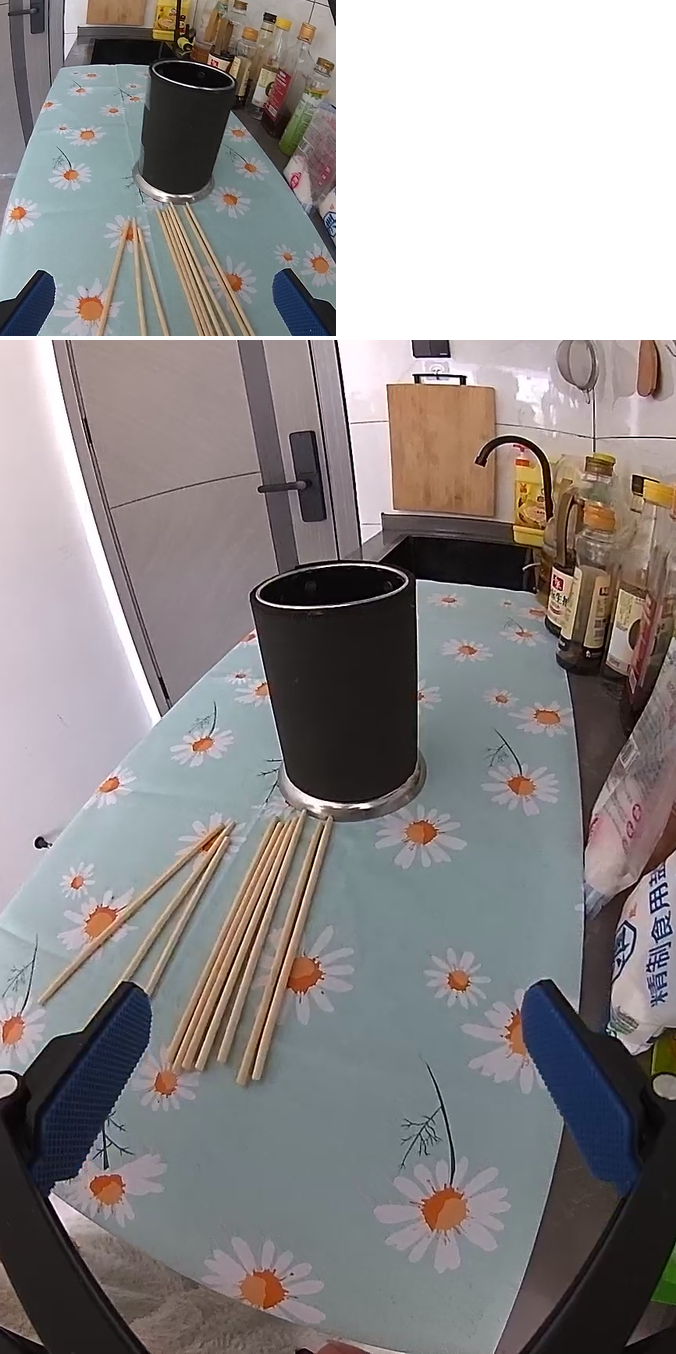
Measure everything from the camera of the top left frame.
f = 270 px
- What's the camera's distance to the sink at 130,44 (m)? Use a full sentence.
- Along the camera's viewing axis, the sink at 130,44 is 1.048 meters out.
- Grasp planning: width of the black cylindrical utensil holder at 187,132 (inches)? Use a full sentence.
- The physical width of the black cylindrical utensil holder at 187,132 comes out to 3.9 inches.
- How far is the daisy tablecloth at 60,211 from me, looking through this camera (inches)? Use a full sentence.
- From where the picture was taken, the daisy tablecloth at 60,211 is about 13.0 inches away.
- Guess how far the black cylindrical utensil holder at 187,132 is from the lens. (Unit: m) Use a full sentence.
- From the viewpoint of this photo, the black cylindrical utensil holder at 187,132 is 0.298 meters away.
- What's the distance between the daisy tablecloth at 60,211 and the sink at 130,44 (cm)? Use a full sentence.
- The distance of the daisy tablecloth at 60,211 from the sink at 130,44 is about 99.6 centimeters.
